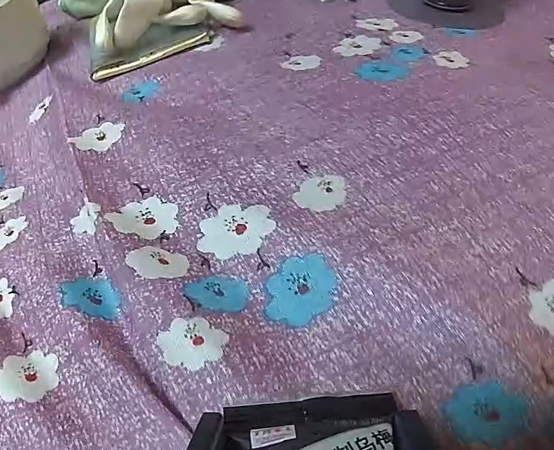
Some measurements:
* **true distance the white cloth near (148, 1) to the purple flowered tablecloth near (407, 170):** 20 cm
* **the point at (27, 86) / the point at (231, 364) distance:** 27 cm
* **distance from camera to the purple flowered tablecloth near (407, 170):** 18 cm
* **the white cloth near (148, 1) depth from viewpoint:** 27 cm
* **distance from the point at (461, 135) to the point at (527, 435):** 13 cm
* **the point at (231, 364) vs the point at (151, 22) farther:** the point at (151, 22)
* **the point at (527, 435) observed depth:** 11 cm
